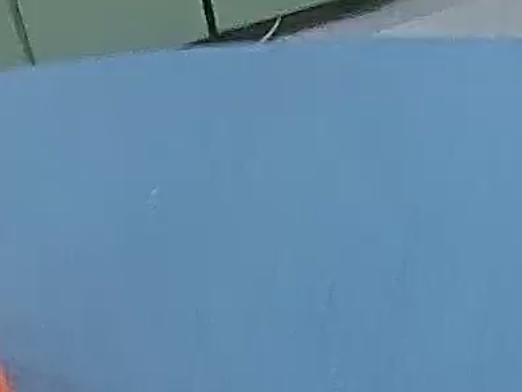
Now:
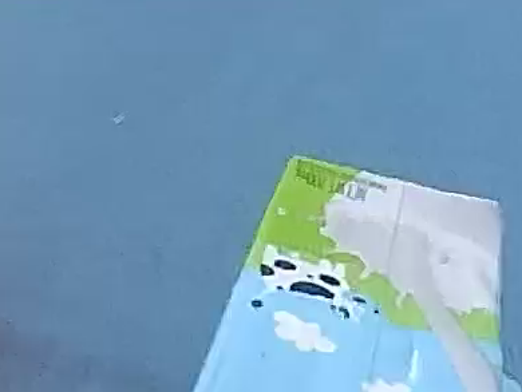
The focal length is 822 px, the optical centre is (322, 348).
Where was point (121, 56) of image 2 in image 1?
[153, 135]
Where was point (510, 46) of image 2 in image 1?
[504, 123]
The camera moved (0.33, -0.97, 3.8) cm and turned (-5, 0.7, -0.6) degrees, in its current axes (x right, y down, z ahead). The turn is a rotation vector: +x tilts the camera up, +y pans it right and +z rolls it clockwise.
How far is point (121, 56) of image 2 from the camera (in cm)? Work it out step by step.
Same point in image 1: (153, 135)
Lens distortion: too large to triangulate
Depth by eye ~ 37.2 cm
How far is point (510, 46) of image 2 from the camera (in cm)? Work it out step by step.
Same point in image 1: (504, 123)
Lens distortion: too large to triangulate
Depth by eye ~ 32.6 cm
